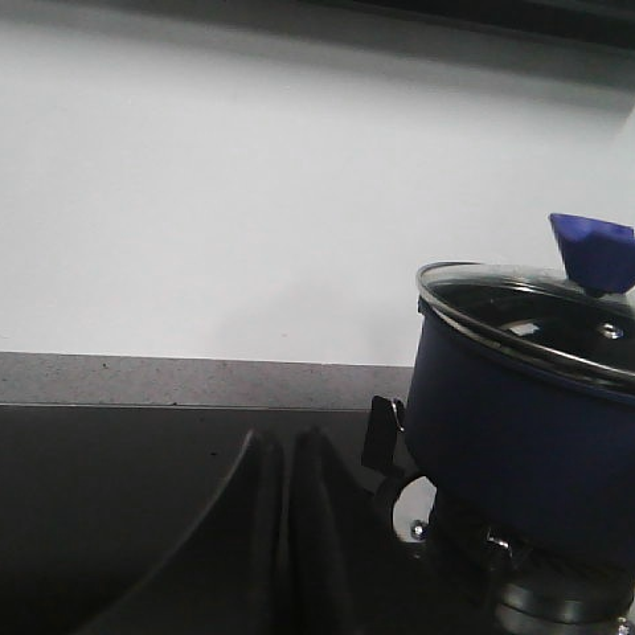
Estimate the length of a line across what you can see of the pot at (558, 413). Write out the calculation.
Actual span ≈ 15.5 cm
Opposite edges: (558, 214), (558, 552)
Apparent span = 552 - 214 = 338 px
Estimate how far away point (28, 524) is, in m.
0.353
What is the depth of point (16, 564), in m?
0.325
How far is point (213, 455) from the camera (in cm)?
43.6
